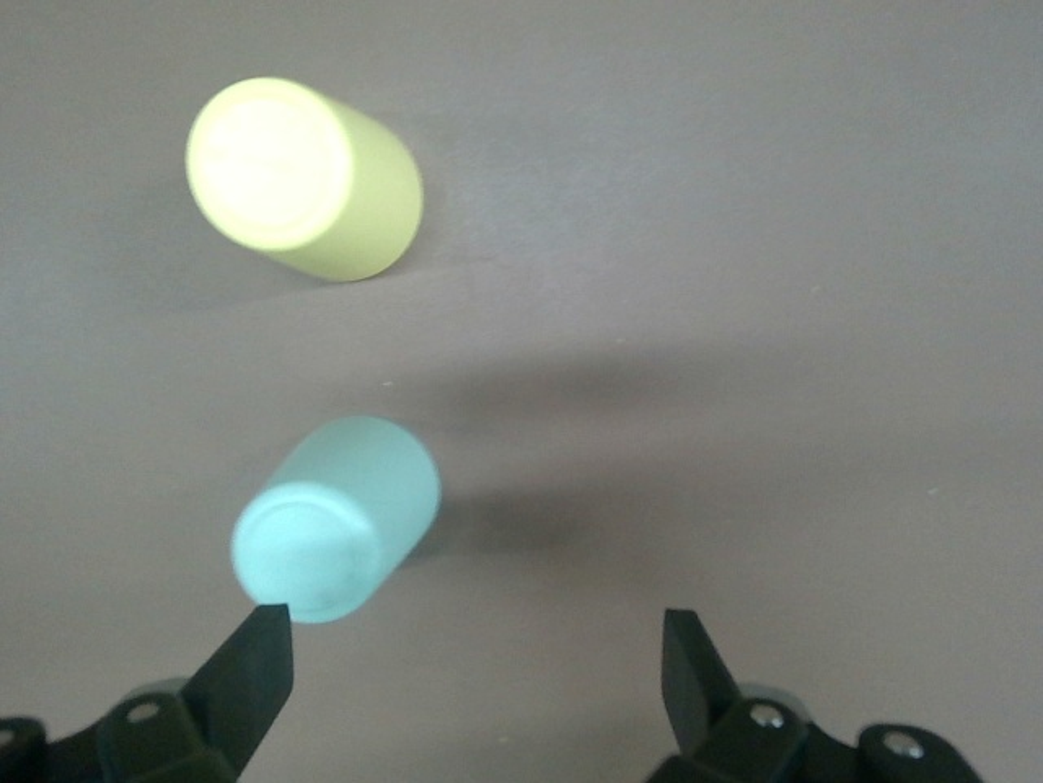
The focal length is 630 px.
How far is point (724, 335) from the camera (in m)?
0.298
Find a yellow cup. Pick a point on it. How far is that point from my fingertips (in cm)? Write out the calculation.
Where the fingertips would meet: pixel (484, 623), depth ~ 16.4 cm
Yellow cup: pixel (299, 178), depth ~ 21.1 cm
Forward = object depth - fingertip depth = 21.1 - 16.4 = 4.7 cm
Right of the fingertips ~ -6.5 cm
Down from the fingertips ~ -13.2 cm
Straight-line distance = sqrt(forward**2 + right**2 + down**2) = sqrt(4.7**2 + (-6.5)**2 + (-13.2)**2) = 15.4 cm
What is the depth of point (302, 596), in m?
0.233
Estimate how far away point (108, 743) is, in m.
0.099
